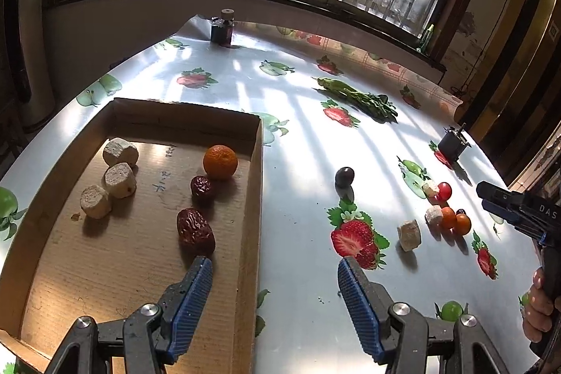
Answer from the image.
Prompt: Looking through the camera, which side of the beige sugarcane chunk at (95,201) does the small orange at (220,159) sit on, right or left?
Response: right

Prompt: For a vector drawn from the beige sugarcane chunk to the small orange at (220,159) in image coordinates, does its horizontal component point right or left?
Response: right

